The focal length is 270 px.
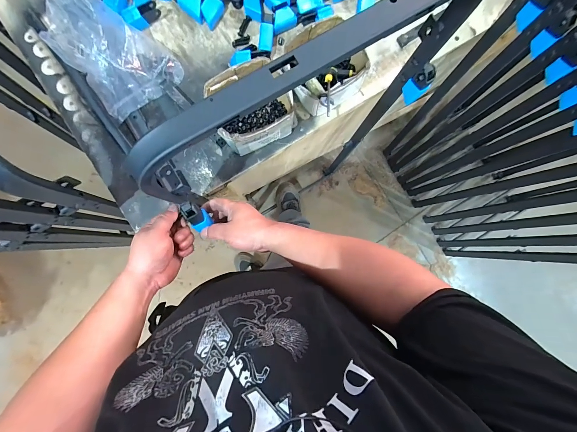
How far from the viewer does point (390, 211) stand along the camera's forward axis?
4.855 ft

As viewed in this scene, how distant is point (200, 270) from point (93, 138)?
0.91m

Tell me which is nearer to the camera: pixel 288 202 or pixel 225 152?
pixel 225 152

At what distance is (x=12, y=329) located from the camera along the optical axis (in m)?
1.27

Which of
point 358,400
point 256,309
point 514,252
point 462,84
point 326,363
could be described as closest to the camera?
point 358,400

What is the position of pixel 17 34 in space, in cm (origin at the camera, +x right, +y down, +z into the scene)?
(-55.5, -37.2, 54.9)

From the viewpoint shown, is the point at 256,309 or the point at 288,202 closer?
the point at 256,309

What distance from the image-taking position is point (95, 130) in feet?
1.86

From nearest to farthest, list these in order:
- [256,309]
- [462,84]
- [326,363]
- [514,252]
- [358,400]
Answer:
[358,400], [326,363], [256,309], [462,84], [514,252]

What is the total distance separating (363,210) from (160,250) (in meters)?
1.22

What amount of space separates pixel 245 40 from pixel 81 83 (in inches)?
13.96

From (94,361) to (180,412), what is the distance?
0.561 feet

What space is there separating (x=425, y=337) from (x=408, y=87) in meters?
0.48

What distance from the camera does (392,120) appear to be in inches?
57.47

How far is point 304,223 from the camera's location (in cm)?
121.1

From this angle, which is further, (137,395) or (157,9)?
(157,9)

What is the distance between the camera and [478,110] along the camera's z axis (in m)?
0.85

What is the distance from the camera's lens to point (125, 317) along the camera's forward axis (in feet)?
1.17

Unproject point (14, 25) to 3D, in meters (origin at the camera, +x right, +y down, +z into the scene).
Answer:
(-0.567, -0.396, 0.556)

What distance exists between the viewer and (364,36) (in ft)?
0.92

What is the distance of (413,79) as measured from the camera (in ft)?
1.69

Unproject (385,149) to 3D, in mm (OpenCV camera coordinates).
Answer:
(543, -372, 1499)

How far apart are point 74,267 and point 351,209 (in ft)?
4.69
